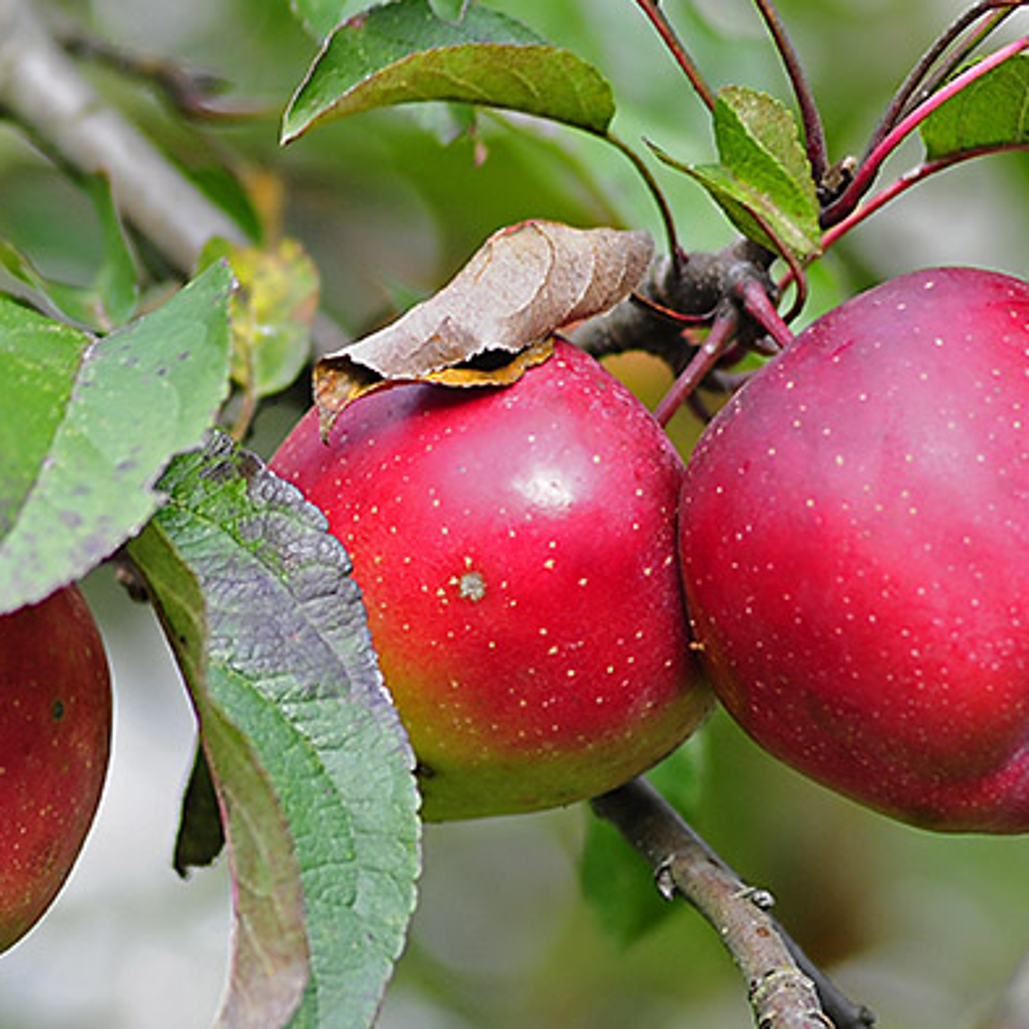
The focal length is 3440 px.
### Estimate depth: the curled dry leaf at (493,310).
Around 47.6 centimetres.

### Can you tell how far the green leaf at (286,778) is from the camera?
Around 42.8 centimetres.

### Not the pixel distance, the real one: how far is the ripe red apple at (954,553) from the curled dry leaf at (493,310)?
Around 7.3 centimetres.

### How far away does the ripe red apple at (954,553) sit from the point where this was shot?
Around 45.2 centimetres.

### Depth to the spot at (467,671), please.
Around 47.2 centimetres.

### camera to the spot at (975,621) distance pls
Around 45.1 centimetres.

